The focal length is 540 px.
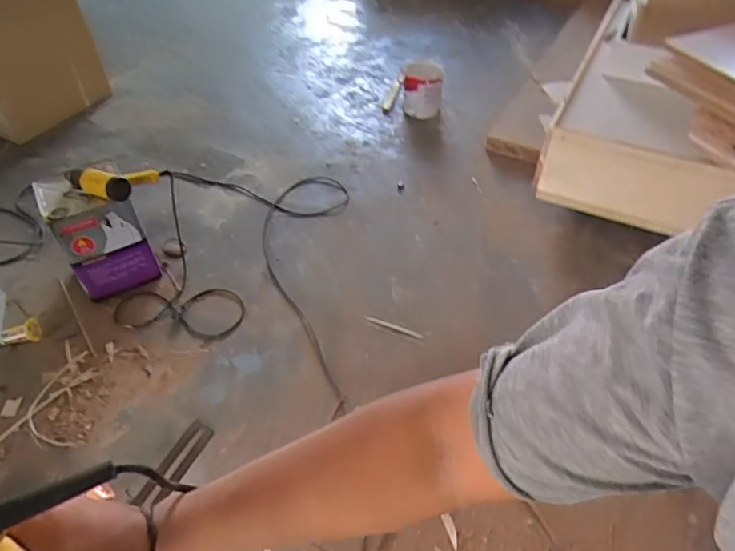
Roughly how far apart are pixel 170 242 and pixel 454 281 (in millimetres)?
1053

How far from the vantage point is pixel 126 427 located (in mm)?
1386

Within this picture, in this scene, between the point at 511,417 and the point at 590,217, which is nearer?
the point at 511,417

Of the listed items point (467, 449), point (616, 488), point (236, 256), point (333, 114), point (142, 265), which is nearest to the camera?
point (616, 488)

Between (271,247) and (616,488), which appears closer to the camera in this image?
(616,488)

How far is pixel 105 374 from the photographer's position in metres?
1.55

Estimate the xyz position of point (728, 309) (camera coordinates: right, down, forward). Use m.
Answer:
(0.137, 0.013, 0.206)

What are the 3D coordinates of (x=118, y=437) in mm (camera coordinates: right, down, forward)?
(-629, 409, 1372)

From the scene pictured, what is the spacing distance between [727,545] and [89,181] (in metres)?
1.75

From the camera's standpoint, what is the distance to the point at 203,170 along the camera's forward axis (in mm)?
2328

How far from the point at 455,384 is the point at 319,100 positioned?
2625mm

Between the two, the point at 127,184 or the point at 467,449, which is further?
the point at 127,184

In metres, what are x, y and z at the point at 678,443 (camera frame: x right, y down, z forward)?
(0.133, 0.072, 0.232)

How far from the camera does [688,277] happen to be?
0.22 m

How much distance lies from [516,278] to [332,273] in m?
0.68

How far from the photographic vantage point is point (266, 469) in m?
0.37

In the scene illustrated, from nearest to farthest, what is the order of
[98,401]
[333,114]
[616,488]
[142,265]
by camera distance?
[616,488] < [98,401] < [142,265] < [333,114]

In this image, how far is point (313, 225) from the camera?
1.98 meters

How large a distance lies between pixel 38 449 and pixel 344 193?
132.5 cm

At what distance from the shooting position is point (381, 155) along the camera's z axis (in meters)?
2.37

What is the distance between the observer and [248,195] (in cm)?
212.6

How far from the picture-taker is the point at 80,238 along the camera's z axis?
1.64 meters

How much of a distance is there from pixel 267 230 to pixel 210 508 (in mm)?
1716
